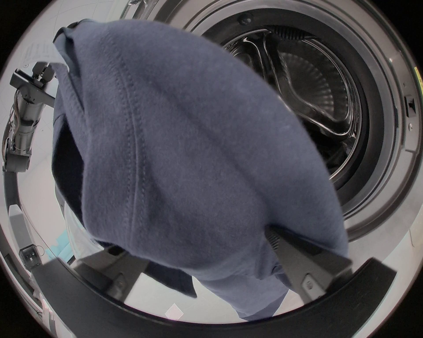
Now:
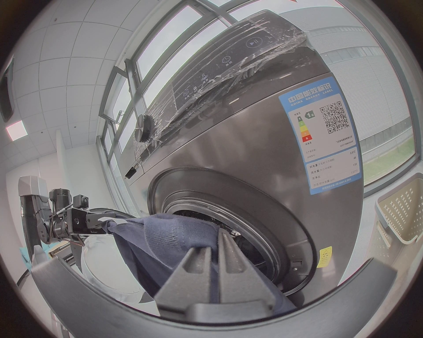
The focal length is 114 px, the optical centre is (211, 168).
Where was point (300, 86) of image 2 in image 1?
out of view
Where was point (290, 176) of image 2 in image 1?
out of view
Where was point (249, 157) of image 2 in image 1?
out of view
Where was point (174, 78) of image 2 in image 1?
out of view
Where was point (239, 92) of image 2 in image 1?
out of view
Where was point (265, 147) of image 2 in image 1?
out of view
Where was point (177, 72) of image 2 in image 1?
out of view
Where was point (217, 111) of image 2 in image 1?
out of view
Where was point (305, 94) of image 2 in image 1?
out of view
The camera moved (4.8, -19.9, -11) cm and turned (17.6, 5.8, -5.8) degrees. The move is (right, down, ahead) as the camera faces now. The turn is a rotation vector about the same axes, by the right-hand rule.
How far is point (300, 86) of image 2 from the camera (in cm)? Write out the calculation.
In image 1: out of view, so can't triangulate
Depth ≈ 7.8 cm
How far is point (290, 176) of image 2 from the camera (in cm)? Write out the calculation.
In image 1: out of view, so can't triangulate
Depth ≈ 10.7 cm
